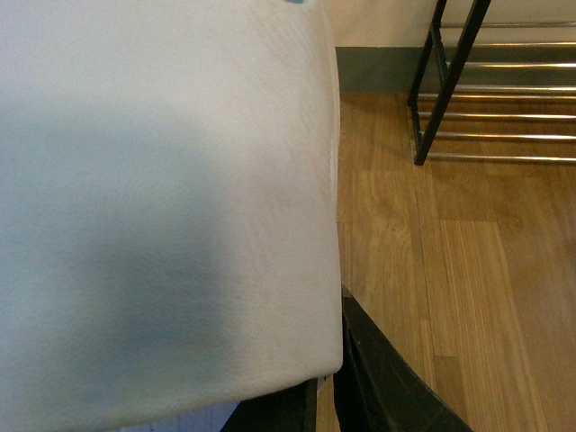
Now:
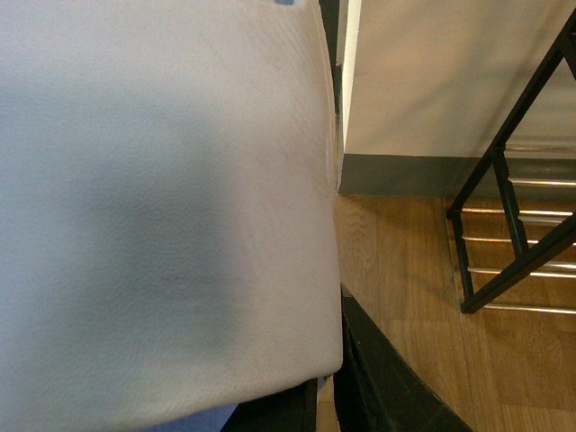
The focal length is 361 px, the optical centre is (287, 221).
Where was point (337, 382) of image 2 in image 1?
on the gripper
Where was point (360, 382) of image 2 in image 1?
on the gripper
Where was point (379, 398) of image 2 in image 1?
on the gripper
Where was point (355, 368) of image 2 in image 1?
on the gripper
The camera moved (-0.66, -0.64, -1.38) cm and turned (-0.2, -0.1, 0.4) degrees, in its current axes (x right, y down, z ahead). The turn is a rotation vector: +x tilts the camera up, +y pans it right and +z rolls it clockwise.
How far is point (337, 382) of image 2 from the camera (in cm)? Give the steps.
Same point in image 1: it moves with the camera, so can't triangulate
Depth ~ 7.5 cm
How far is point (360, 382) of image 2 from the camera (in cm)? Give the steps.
Same point in image 1: it moves with the camera, so can't triangulate
Depth ~ 6.6 cm
